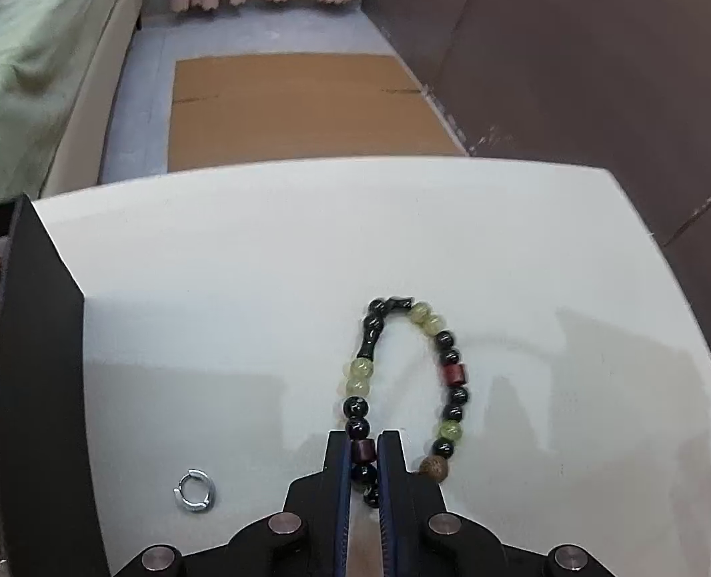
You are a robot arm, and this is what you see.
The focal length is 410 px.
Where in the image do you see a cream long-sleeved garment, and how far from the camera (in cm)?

I don't see the cream long-sleeved garment anywhere in the frame.

how far away is the spot at (185, 26) from the camera in this shot
Measure in cm. Round it.

~110 centimeters

Find a white table. Give the pixel, then the depth in cm.

(258, 273), 15 centimeters

